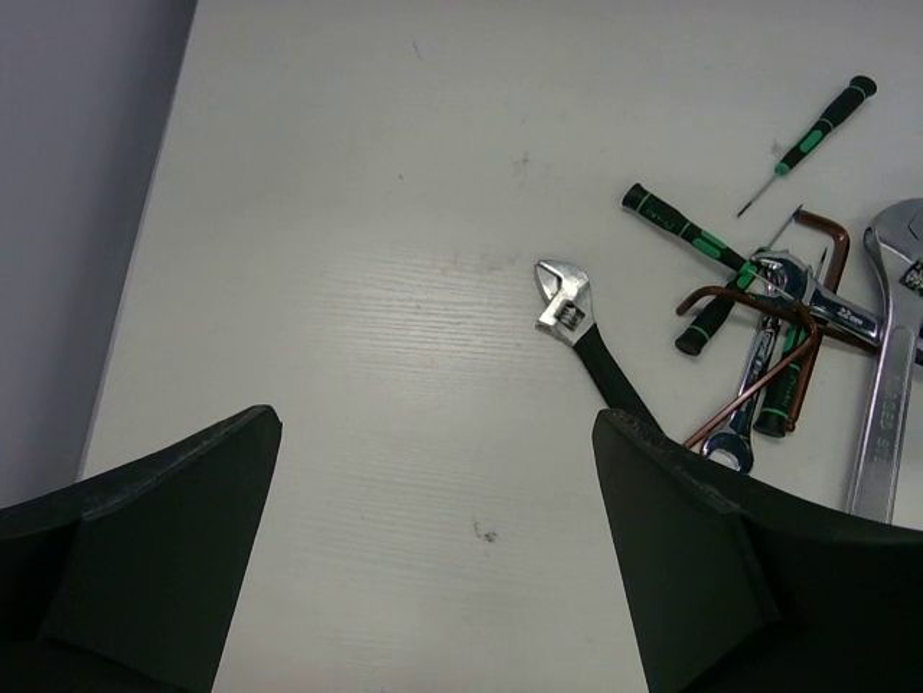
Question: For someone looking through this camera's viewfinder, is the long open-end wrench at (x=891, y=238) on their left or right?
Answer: Right.

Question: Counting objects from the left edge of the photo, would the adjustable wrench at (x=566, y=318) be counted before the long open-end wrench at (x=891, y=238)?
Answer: Yes.

